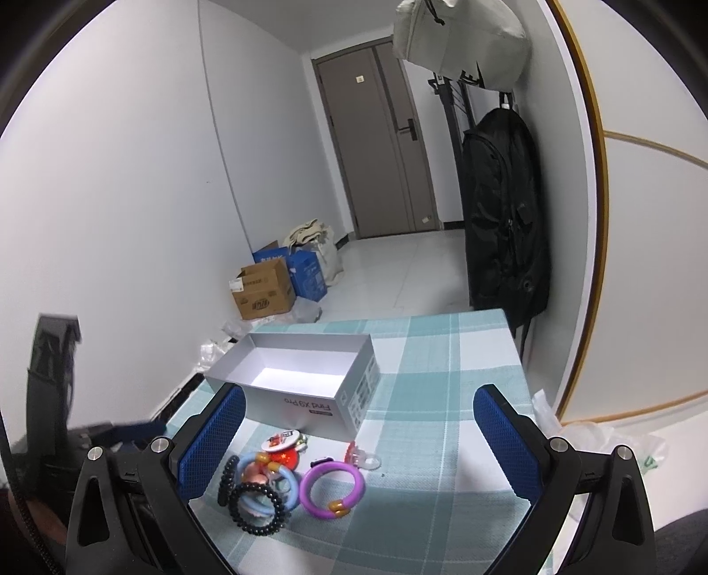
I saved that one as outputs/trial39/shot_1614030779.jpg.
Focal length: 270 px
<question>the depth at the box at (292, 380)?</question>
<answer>340 mm</answer>
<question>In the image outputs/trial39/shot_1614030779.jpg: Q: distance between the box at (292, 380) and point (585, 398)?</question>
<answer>541 mm</answer>
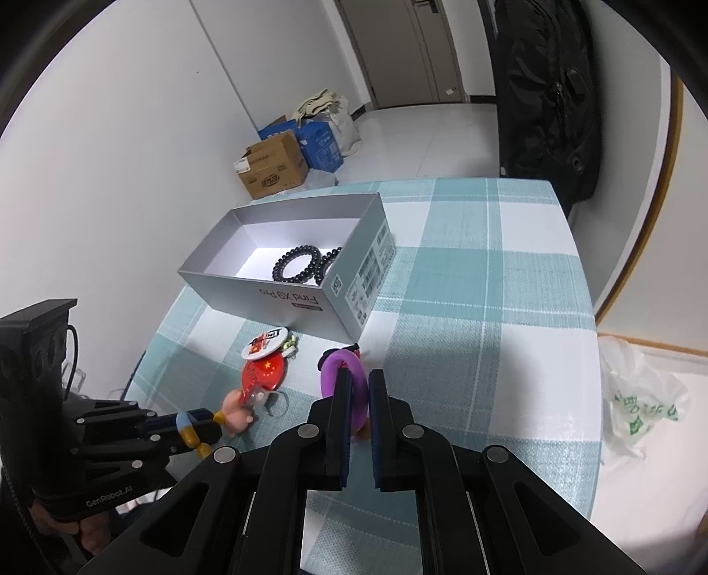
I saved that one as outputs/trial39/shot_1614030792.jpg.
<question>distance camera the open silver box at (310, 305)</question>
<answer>164 mm</answer>
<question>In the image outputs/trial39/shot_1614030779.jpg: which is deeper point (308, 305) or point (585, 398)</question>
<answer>point (308, 305)</answer>
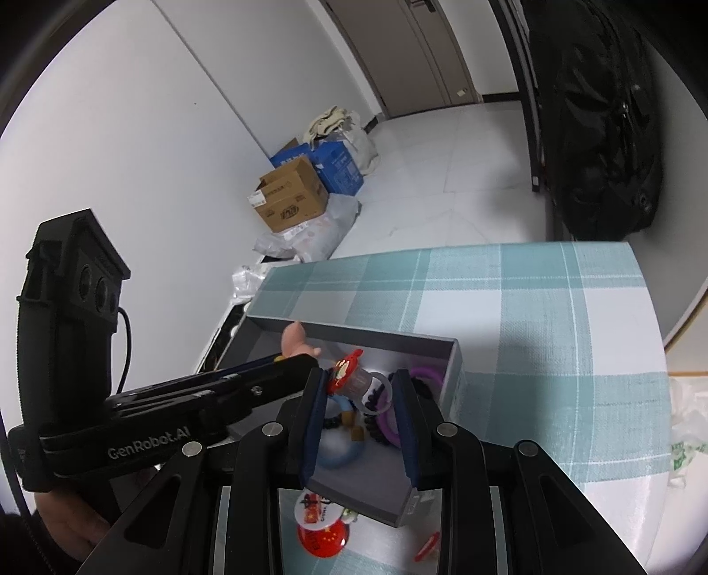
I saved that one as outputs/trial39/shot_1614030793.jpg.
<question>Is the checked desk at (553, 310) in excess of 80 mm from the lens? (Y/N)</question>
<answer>Y</answer>
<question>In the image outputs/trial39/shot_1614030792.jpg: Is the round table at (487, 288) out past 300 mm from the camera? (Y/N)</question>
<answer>N</answer>
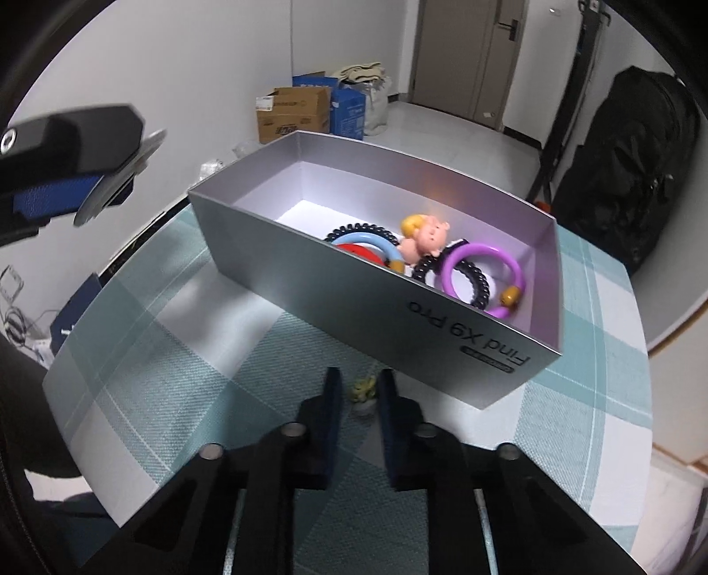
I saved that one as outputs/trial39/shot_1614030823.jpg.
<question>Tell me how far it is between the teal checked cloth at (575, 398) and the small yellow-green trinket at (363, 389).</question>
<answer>132 mm</answer>
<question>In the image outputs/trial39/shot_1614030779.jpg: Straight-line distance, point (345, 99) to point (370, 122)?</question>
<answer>354 mm</answer>
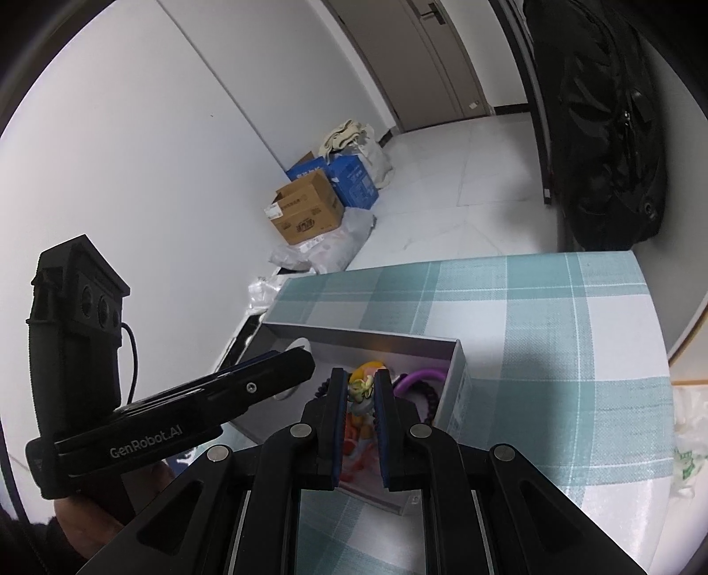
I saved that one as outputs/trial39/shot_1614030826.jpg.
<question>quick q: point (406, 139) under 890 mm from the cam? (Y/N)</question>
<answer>N</answer>
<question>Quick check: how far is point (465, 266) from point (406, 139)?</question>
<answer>2169 mm</answer>
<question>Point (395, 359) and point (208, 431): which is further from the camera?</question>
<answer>point (395, 359)</answer>
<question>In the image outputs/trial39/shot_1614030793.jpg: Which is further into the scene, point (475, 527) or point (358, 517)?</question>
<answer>point (358, 517)</answer>
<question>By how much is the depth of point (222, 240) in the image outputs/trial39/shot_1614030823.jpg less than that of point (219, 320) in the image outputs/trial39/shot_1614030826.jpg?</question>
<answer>860 mm</answer>
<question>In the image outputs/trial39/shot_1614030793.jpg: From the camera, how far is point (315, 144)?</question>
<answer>1191 mm</answer>
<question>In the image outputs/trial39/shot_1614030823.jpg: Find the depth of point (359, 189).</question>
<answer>177 mm</answer>
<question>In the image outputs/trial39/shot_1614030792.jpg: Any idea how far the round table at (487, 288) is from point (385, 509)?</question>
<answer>162 mm</answer>
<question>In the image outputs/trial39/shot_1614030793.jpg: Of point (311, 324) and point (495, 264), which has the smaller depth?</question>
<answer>point (311, 324)</answer>
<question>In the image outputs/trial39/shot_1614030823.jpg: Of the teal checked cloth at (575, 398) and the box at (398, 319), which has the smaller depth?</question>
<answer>the box</answer>
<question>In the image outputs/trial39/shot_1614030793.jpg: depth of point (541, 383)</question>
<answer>148 mm</answer>
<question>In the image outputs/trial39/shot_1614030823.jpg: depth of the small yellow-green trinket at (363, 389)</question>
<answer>119 mm</answer>
